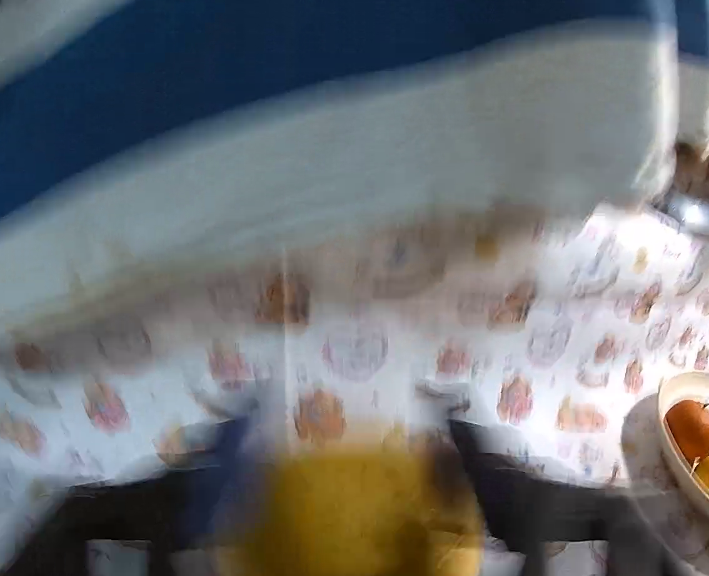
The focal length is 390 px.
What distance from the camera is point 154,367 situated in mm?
207

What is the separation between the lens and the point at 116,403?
0.204m

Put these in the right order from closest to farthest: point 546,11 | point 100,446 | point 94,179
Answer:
point 546,11 → point 94,179 → point 100,446

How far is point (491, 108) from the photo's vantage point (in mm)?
105

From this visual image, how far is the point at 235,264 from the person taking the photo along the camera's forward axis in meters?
0.129

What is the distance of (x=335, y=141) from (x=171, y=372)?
0.170 m

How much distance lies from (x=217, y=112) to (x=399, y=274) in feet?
0.422

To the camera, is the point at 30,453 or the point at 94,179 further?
the point at 30,453

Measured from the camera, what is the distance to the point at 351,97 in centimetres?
11.4

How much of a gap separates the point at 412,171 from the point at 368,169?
0.049ft

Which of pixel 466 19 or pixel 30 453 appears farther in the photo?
pixel 30 453

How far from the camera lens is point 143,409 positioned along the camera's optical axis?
209 mm

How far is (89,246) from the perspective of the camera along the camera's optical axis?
4.65 inches

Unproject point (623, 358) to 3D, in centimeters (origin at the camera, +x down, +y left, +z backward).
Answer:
(6.1, -23.7, -27.3)

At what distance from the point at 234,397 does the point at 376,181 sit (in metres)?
0.162

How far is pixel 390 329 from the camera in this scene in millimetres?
225

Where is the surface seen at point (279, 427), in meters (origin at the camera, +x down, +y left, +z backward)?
(0.088, 0.047, -0.227)
